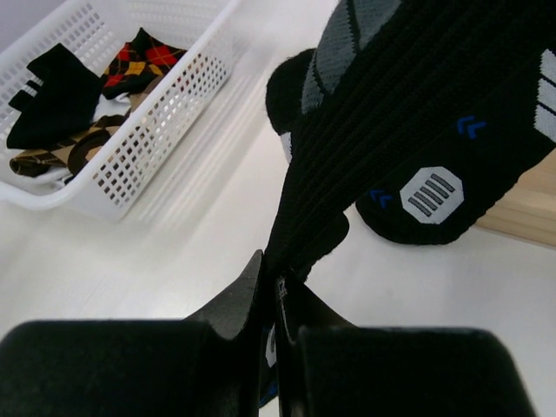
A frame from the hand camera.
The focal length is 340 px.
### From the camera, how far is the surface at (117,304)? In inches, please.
13 inches.

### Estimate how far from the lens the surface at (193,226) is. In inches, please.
14 inches.

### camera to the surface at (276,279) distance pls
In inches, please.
4 inches.

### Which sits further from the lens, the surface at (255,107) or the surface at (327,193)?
The surface at (255,107).

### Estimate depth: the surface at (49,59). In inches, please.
17 inches.

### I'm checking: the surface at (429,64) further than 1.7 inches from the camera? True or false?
True.

